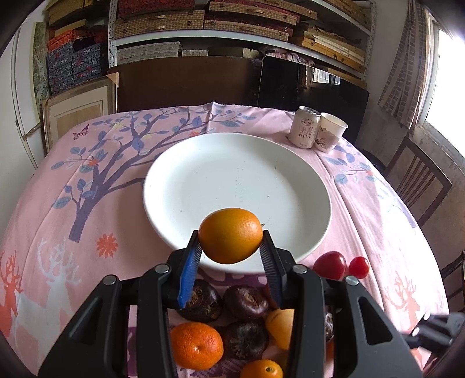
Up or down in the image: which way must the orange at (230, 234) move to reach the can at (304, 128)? up
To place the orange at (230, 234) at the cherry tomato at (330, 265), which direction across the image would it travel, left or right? right
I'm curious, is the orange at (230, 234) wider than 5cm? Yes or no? No
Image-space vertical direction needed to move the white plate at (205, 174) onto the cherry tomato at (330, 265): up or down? down
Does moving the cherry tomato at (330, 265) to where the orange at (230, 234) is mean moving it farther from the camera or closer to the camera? closer
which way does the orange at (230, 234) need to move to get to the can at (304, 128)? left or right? right
